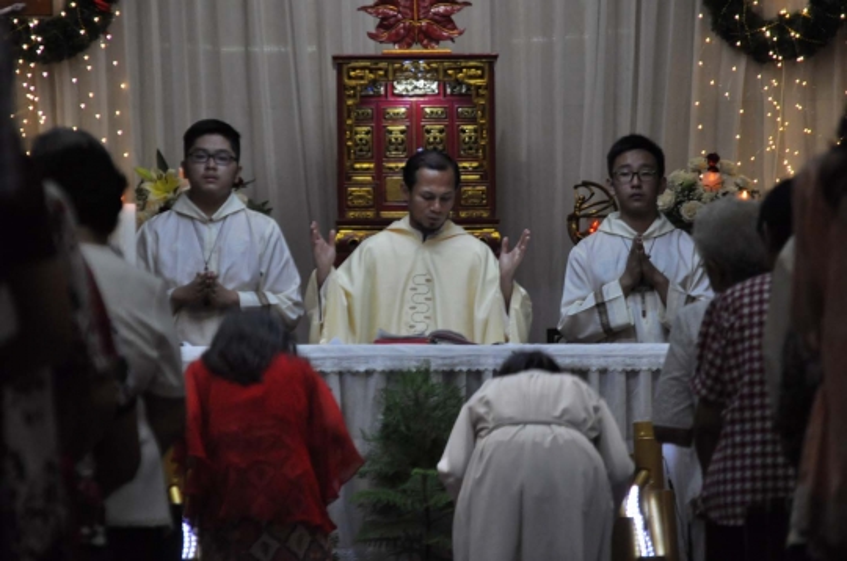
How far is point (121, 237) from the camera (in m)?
11.274
